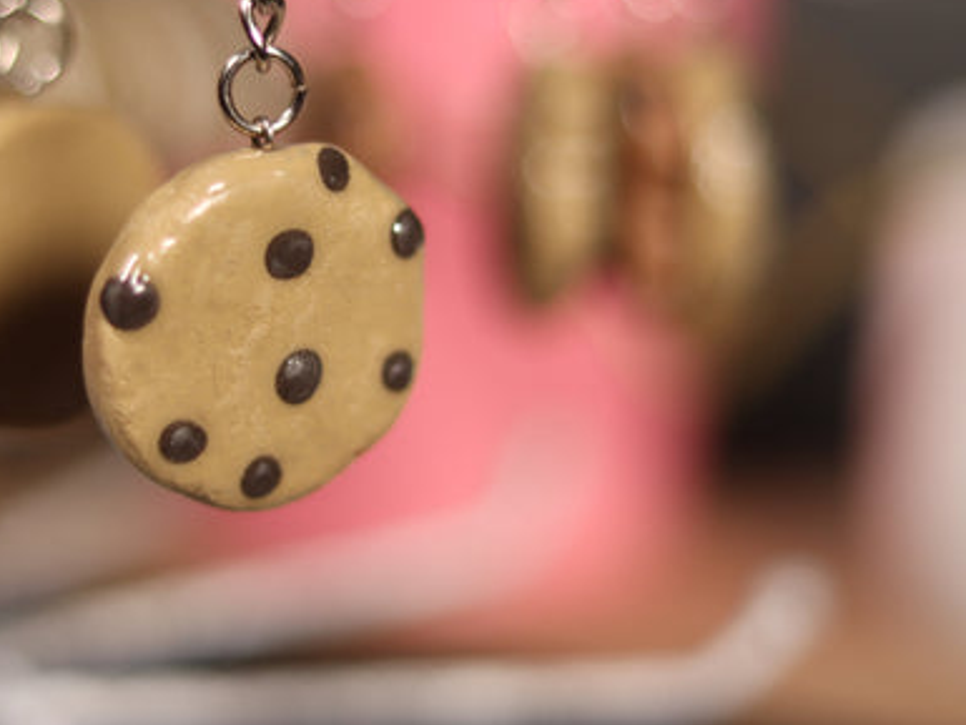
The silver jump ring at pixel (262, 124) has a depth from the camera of 14.5 cm.
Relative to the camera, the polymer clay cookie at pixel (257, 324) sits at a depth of 14.0 cm.
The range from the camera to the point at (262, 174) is 13.8 cm.
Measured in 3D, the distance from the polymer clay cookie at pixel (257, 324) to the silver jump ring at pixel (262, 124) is 1.6 cm.
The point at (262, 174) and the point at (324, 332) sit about 1.3 cm from each other.
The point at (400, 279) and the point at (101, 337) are 2.4 cm apart.
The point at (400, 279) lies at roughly 14.6 cm from the camera.
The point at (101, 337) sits 13.6 cm from the camera.
